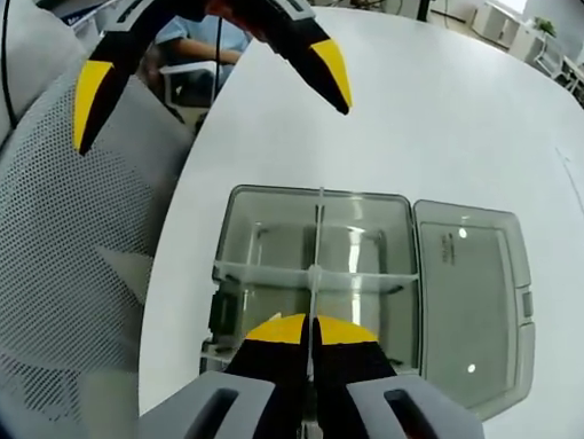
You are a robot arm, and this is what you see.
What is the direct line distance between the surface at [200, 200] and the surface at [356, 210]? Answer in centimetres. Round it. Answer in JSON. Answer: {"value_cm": 13}
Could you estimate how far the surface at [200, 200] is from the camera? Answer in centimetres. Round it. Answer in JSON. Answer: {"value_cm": 21}
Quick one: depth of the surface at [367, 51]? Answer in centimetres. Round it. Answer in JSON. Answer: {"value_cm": 32}
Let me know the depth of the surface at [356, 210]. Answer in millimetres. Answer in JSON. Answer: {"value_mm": 158}
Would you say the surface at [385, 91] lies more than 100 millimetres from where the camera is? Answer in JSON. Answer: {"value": true}
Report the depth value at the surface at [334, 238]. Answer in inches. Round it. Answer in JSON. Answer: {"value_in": 7}
